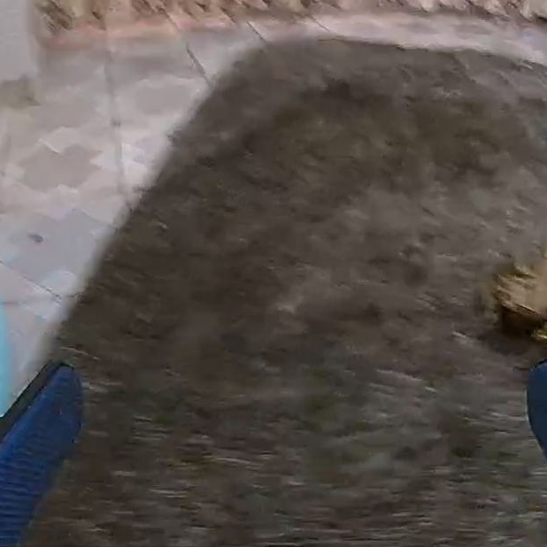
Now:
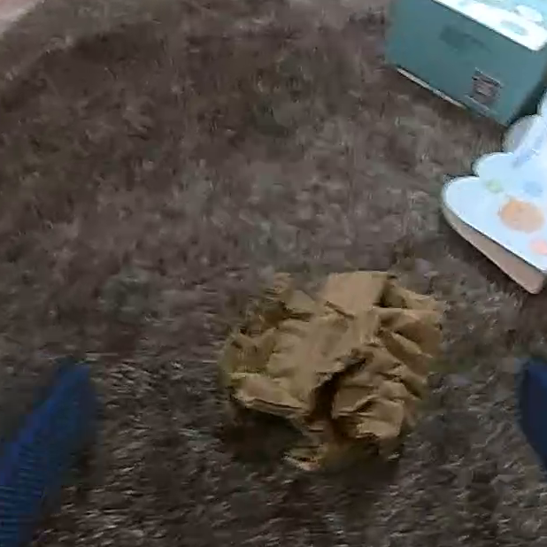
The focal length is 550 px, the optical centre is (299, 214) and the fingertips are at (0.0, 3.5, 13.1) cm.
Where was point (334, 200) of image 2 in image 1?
[528, 218]
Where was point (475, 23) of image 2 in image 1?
out of view
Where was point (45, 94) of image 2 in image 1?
[306, 117]
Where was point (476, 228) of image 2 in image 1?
out of view
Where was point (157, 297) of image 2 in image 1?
[432, 258]
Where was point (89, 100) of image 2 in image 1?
[342, 128]
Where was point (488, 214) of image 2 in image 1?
out of view
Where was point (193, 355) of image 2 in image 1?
[460, 292]
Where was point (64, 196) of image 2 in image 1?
[345, 190]
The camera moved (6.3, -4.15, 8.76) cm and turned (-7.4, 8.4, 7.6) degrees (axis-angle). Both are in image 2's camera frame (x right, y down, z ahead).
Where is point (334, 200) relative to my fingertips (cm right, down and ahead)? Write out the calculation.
In image 1: (528, 218)
Lens distortion: too large to triangulate
Depth by eye ≈ 19.1 cm
Right of the camera = (x - centre x) * depth / focal length = (334 - 299) * 19.1 / 550 = 1.2 cm
Down from the camera = (y - centre y) * depth / focal length = (200 - 214) * 19.1 / 550 = -0.5 cm
From the fingertips = (right, down, depth) - fingertips = (1.2, -0.5, 19.1) - (0.0, 3.5, 13.1) = (1.2, -4.0, 6.0) cm
Between the fingers? no
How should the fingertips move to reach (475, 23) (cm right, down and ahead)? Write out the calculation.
In image 1: out of view, so can't triangulate
Depth by eye ≈ 21.5 cm
Right of the camera ≈ 7.5 cm
Down from the camera ≈ -8.1 cm
From the fingertips = (right, down, depth) - fingertips = (7.5, -8.1, 21.5) - (0.0, 3.5, 13.1) = (7.5, -11.6, 8.4) cm
Between the fingers? no
